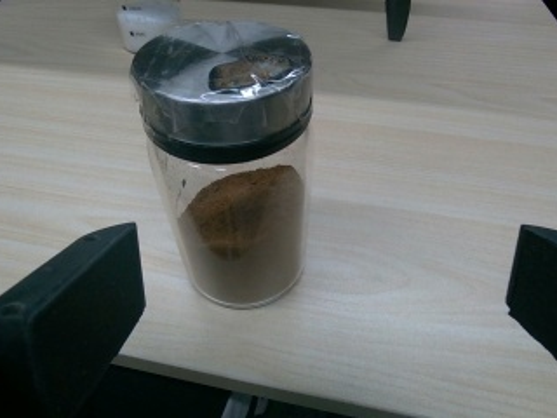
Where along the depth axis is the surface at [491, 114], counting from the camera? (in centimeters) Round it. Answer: I'd say 32 centimeters.
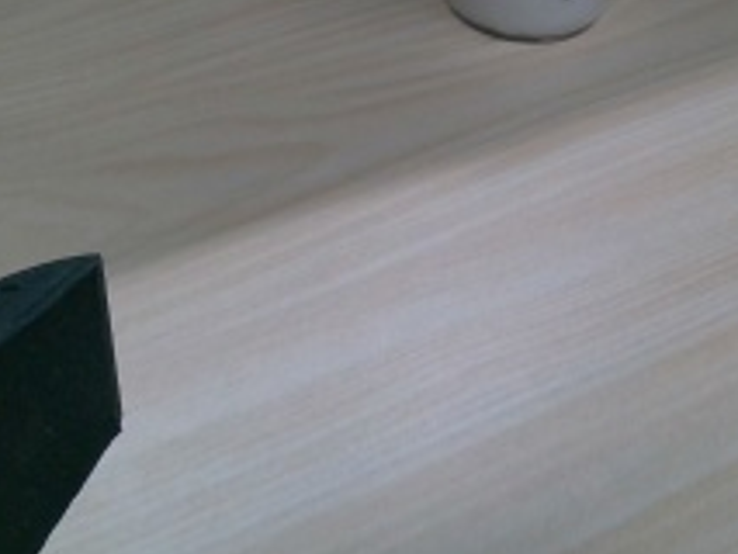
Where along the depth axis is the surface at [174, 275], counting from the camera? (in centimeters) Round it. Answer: I'd say 22 centimeters.
